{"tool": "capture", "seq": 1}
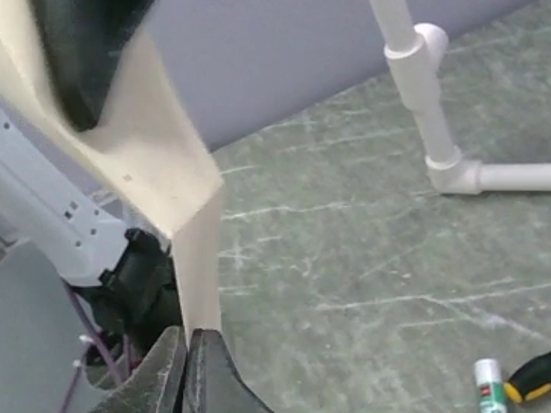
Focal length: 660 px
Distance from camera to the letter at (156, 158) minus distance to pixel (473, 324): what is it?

-43.3 cm.

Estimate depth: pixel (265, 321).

67.4 cm.

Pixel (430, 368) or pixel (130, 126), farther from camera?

Pixel (430, 368).

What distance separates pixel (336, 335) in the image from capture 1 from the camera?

63.2 cm.

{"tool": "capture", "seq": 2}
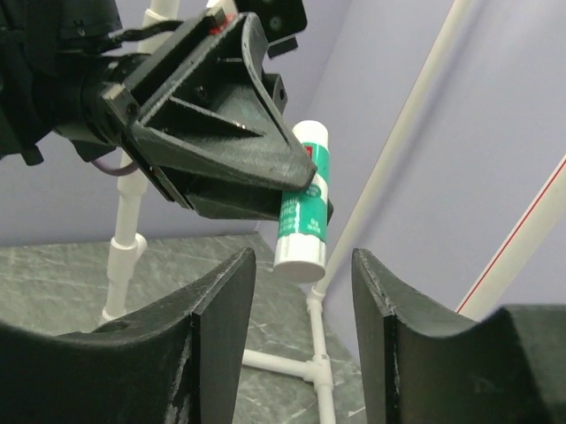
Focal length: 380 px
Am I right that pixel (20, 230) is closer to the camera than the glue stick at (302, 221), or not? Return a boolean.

False

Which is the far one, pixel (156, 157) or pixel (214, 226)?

Pixel (214, 226).

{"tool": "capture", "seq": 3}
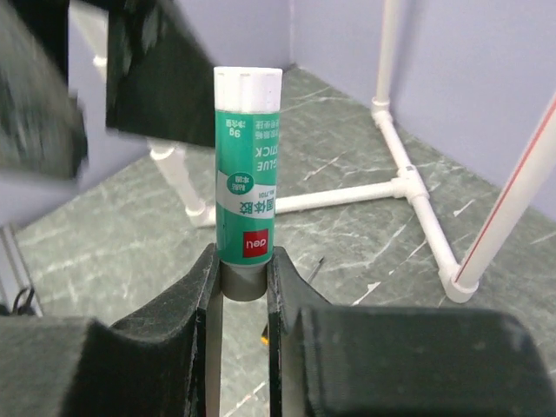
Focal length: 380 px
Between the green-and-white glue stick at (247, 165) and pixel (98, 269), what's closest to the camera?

The green-and-white glue stick at (247, 165).

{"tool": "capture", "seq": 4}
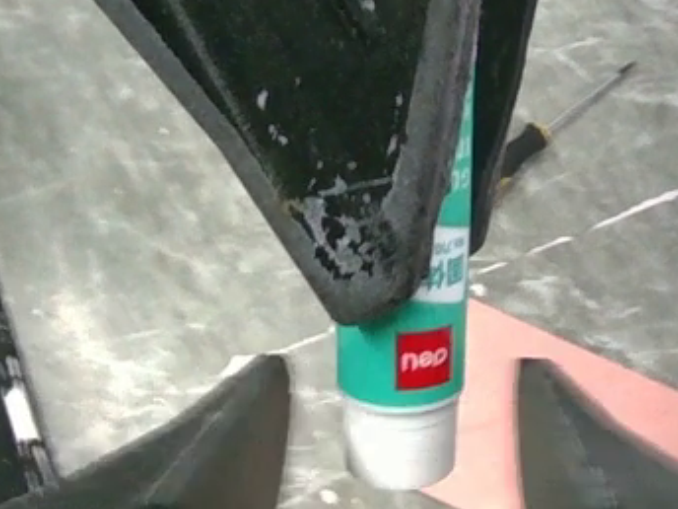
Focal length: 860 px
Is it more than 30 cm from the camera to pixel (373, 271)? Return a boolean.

False

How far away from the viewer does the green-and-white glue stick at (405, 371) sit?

12.1 cm.

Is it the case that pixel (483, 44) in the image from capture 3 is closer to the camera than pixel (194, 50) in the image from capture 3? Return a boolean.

False

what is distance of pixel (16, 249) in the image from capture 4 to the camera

52.0 cm.

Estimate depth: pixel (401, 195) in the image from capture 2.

70.0 cm.

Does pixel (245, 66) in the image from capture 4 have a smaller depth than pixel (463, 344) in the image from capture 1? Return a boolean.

True

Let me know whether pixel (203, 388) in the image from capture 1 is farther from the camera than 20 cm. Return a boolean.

False

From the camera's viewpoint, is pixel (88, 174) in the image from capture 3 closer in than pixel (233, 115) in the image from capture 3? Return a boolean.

False

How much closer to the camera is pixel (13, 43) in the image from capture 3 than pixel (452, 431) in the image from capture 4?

6.1 cm.

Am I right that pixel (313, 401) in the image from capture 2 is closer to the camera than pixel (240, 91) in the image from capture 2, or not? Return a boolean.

False

